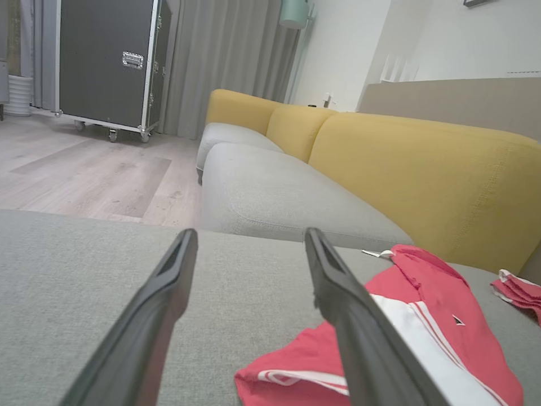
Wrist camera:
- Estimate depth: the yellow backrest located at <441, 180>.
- Measured from the camera, the yellow backrest located at <441, 180> is 32.5 in away.
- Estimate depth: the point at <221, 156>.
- Measured from the camera, the point at <221, 156> is 47.6 in away.
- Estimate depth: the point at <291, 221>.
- Measured from the camera, the point at <291, 221> is 26.7 in away.
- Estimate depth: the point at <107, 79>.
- Measured from the camera, the point at <107, 79> is 83.9 in away.
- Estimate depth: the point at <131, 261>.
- Measured from the camera, the point at <131, 261> is 12.0 in away.
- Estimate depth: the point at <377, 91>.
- Measured from the camera, the point at <377, 91> is 69.6 in away.
